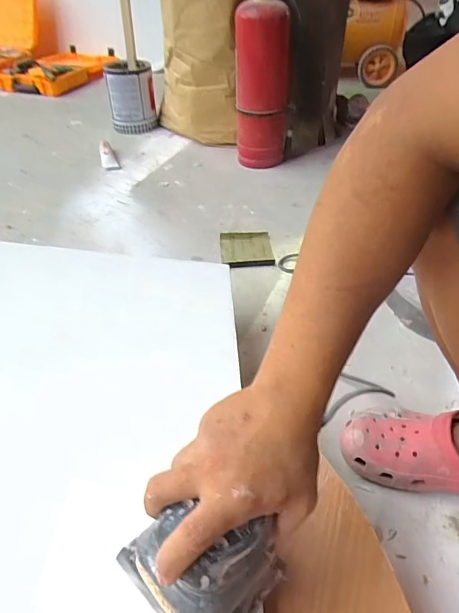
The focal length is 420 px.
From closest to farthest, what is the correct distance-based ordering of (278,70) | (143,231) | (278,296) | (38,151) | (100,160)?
(278,296), (143,231), (278,70), (100,160), (38,151)

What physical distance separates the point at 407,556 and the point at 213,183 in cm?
99.8

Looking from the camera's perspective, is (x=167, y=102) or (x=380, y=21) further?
(x=380, y=21)

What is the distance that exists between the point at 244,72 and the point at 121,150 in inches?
20.09

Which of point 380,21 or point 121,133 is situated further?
point 380,21

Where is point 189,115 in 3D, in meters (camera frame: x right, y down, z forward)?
(-0.129, -0.619, 1.354)

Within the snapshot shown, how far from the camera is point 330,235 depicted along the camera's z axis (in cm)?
28.0

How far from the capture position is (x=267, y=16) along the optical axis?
3.470 ft

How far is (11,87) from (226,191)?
168.9 cm

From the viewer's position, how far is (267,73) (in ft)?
4.005

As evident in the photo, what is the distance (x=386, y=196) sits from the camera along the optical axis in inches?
10.32

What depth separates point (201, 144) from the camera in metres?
1.440

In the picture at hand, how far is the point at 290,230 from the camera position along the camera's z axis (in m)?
1.015

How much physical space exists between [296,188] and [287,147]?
7.96 inches

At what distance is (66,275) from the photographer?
0.650m

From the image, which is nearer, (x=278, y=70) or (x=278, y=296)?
(x=278, y=296)

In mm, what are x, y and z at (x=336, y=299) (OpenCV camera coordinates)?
(72, -5, 282)

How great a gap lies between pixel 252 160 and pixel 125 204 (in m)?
0.408

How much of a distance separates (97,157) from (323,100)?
0.760 meters

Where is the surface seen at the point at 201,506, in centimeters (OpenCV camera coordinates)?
(-1.8, 12.6, 26.4)

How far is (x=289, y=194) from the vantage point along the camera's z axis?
1.136 meters

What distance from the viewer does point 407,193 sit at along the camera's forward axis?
0.259 meters

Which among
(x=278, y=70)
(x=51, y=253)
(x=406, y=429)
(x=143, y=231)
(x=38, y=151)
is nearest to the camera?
(x=406, y=429)
